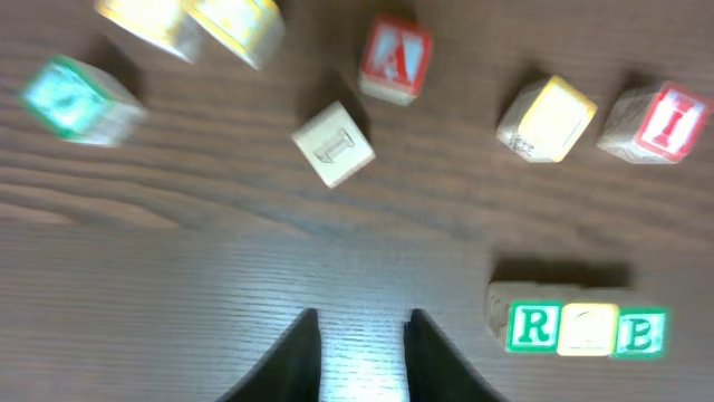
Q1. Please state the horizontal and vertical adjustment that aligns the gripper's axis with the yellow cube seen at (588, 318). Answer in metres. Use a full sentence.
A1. To center the yellow cube seen at (588, 318) on the tool axis, the gripper moves 0.127 m right and 0.073 m down.

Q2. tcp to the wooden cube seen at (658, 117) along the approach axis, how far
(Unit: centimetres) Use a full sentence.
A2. Counting only the direction the gripper points, the wooden cube seen at (658, 117) is ahead of the jaw tips by 11.7 cm.

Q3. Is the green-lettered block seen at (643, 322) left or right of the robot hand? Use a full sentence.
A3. To center on the green-lettered block seen at (643, 322), the arm must translate right.

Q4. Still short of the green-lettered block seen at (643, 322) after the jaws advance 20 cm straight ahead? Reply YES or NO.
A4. NO

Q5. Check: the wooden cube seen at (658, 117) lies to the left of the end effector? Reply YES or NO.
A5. NO

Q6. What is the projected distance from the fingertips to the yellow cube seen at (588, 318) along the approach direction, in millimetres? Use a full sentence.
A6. Measured along the approach axis, the fingertips are short of the yellow cube seen at (588, 318) by 79 mm.

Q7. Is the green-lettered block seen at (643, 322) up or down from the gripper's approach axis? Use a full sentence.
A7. In the end effector's frame, pointing straight at the green-lettered block seen at (643, 322) requires the gripper to move down.

